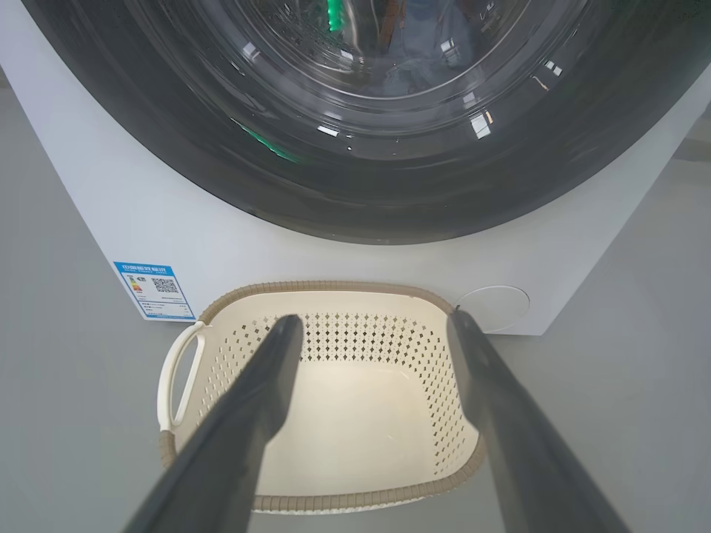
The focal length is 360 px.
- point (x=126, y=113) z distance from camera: 259 mm
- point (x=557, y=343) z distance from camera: 523 mm
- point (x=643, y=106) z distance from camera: 225 mm
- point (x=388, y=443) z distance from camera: 419 mm
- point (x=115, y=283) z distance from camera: 550 mm
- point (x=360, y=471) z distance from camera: 397 mm
